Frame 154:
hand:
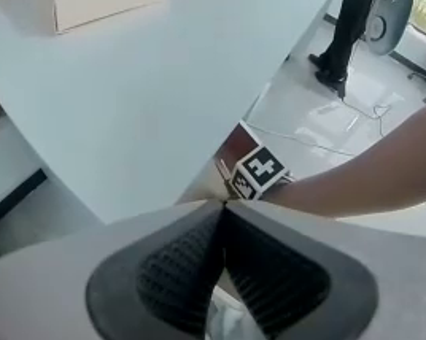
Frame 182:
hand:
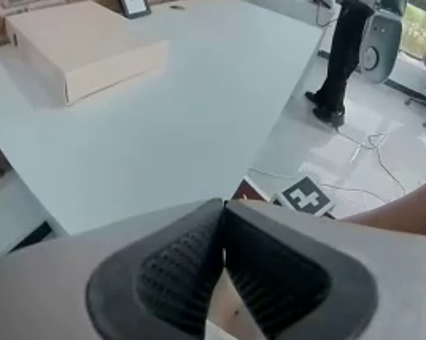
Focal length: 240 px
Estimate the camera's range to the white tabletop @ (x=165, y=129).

about 375 mm

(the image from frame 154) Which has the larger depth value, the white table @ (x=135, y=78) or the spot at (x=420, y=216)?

the spot at (x=420, y=216)

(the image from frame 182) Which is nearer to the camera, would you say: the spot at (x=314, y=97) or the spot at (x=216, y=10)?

the spot at (x=216, y=10)

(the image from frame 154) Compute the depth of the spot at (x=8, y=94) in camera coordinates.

about 226 mm

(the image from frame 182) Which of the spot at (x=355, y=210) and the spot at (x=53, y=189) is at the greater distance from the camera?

the spot at (x=355, y=210)

